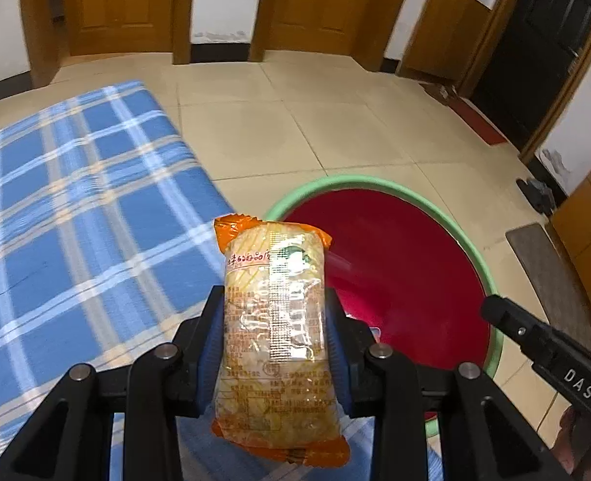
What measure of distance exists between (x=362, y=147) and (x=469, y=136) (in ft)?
3.328

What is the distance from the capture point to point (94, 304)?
0.148 metres

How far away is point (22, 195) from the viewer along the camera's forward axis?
0.556 ft

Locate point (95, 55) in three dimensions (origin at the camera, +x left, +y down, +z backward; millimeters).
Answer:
(1294, -1181, -1337)

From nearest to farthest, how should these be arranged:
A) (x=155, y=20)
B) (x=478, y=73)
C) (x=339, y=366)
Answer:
(x=339, y=366)
(x=155, y=20)
(x=478, y=73)

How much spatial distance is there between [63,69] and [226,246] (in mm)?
2050

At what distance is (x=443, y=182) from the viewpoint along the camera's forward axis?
1.279m

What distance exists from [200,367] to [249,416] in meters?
0.033

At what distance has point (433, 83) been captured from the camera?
2133 mm

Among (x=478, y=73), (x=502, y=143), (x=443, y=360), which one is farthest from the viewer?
(x=478, y=73)

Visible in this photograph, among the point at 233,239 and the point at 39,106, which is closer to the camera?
the point at 233,239

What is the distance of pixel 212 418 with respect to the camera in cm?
13.2

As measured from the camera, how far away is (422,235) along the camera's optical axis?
1.034 ft

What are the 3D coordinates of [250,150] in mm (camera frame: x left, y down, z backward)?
(172, -343, -1096)

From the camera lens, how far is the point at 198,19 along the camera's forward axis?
1213 mm

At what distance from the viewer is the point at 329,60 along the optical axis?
72.13 inches

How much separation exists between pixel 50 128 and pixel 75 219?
0.144m

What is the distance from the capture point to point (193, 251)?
185 millimetres

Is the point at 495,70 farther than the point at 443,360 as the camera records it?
Yes

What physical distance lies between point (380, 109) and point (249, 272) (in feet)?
5.547

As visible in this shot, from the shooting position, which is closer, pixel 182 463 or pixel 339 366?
pixel 339 366

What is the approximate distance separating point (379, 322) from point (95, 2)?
6.935 feet

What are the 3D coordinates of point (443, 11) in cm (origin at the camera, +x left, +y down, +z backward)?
(-112.6, -163.5, -151.5)
